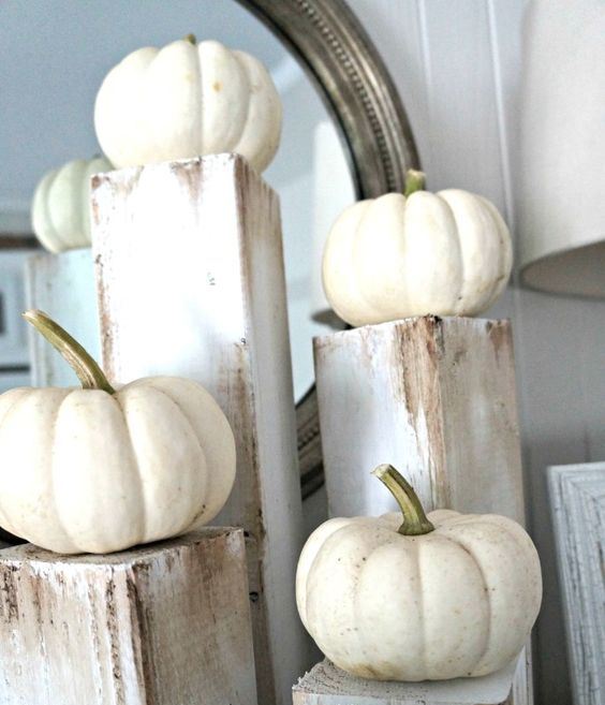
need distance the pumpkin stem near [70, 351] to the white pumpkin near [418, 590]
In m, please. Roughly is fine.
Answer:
approximately 0.19 m
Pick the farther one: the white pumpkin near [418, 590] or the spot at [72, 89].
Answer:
the spot at [72, 89]
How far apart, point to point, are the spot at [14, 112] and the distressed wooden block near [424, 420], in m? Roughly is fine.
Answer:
approximately 0.31 m
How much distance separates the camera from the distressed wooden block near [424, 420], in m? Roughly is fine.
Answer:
approximately 0.72 m
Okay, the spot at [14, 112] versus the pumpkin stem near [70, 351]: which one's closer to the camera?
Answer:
the pumpkin stem near [70, 351]
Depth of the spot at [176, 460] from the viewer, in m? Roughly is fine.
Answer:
approximately 0.62 m
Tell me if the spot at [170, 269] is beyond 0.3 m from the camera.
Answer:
yes
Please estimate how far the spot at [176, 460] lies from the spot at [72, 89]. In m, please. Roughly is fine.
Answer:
approximately 0.31 m
